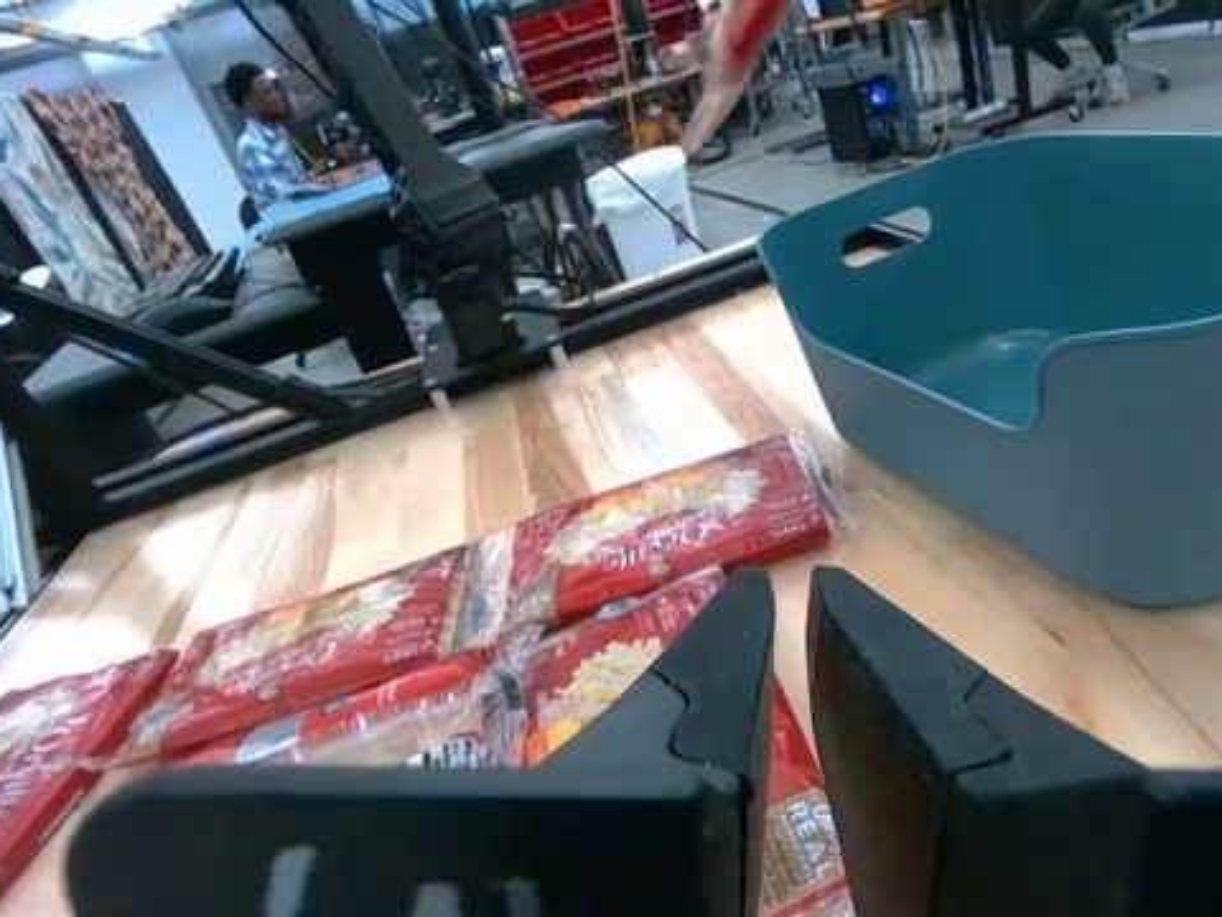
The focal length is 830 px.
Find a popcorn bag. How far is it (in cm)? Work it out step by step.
Location: (729, 513)
Edge pixels: (506, 586), (821, 484)
Size in pixels = √((821 − 506)² + (586 − 484)²) = 331 px
Physical size ≈ 16.5 cm
Distance from the camera = focal length × physical size ÷ size in pixels = 830 × 16.5 ÷ 331 = 41.4 cm
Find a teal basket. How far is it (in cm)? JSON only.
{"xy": [1141, 365], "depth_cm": 23.5}
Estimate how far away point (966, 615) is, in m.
0.318
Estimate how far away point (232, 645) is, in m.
0.405
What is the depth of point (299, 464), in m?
0.690
